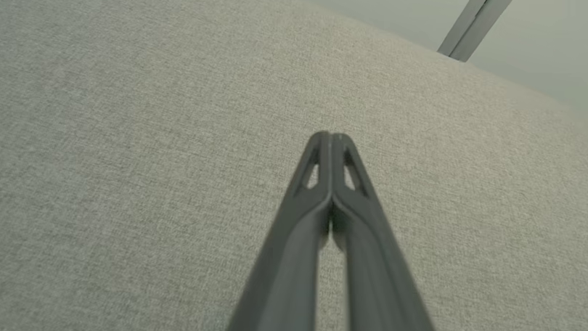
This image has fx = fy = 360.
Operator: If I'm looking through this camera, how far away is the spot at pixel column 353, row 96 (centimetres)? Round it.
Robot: 28 cm.
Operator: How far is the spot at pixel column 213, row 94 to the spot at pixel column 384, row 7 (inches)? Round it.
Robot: 21 in.
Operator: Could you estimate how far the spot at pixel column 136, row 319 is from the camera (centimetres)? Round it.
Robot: 15 cm.
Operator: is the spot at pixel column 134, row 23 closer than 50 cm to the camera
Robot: Yes.
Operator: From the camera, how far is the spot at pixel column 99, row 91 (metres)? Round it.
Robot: 0.21 m.
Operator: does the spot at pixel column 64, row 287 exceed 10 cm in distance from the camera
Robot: Yes.
